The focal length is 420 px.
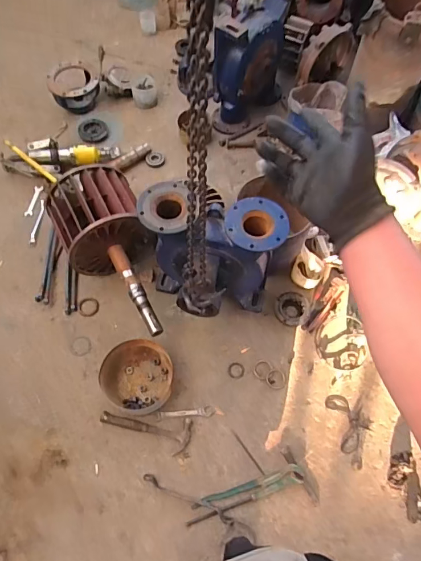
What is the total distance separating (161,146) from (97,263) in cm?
81.2

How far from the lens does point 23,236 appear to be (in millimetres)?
1791

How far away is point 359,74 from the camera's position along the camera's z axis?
1.88 meters

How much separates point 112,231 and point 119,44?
143.0 centimetres

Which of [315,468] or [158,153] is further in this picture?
[158,153]

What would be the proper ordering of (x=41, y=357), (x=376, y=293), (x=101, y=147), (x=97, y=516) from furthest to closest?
(x=101, y=147)
(x=41, y=357)
(x=97, y=516)
(x=376, y=293)

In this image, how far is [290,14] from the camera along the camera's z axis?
7.029 feet

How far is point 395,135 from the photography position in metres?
1.90

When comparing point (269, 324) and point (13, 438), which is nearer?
point (13, 438)

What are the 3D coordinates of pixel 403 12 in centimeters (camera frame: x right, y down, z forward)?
(77.3, -107.4, 172.1)

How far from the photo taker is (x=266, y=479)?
54.60 inches

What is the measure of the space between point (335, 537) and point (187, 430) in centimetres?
56.9

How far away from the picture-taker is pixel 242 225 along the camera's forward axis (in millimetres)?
1268

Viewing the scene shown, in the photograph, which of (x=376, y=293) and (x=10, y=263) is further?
(x=10, y=263)

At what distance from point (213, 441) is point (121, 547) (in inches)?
16.86

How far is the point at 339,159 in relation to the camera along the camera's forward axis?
1.504 feet

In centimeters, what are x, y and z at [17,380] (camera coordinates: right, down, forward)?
(-69.2, 35.8, 150.4)

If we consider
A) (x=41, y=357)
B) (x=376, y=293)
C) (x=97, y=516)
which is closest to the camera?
(x=376, y=293)

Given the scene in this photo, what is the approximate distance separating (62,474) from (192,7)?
135.7 centimetres

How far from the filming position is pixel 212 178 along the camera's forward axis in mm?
1981

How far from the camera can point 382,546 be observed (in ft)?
4.30

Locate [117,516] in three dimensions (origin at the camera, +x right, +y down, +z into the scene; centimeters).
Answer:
(-29.5, 75.1, 131.9)

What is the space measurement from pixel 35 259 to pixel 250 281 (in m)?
0.89
